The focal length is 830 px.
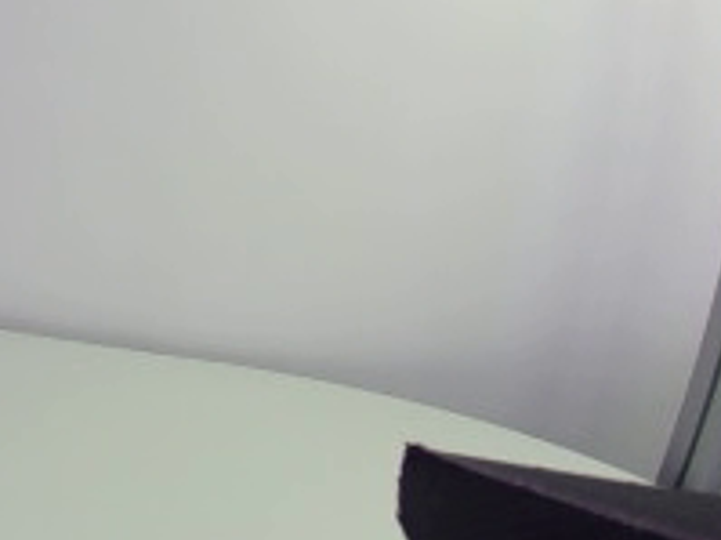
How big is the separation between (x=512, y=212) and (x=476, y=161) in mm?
69

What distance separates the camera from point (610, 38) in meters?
0.842

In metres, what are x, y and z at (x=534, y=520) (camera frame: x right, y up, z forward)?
(0.019, -0.026, 0.085)

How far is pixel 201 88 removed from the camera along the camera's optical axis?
2.443 feet

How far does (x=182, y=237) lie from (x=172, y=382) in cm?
14.9

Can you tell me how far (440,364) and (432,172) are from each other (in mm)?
204

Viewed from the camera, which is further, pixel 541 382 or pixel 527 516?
pixel 541 382

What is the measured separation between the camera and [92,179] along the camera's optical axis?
0.738 metres

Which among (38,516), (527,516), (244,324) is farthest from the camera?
(244,324)

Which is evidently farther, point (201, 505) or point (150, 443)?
point (150, 443)

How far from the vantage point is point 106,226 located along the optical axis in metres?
0.752

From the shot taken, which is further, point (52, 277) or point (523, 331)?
point (523, 331)

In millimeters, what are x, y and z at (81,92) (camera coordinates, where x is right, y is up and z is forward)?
(-252, 165, 715)

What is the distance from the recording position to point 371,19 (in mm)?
771

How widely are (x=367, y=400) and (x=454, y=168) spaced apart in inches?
9.67

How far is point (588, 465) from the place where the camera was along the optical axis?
729mm

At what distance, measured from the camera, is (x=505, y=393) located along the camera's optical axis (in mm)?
911

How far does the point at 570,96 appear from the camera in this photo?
33.27 inches

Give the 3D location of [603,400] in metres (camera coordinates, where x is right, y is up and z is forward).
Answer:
(0.294, -0.152, 0.950)

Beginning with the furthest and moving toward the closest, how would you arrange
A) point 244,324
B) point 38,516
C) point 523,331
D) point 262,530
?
point 523,331, point 244,324, point 262,530, point 38,516

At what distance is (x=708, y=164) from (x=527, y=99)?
260 mm

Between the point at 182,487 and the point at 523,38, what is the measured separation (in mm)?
558

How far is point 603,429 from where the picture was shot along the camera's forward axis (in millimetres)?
962
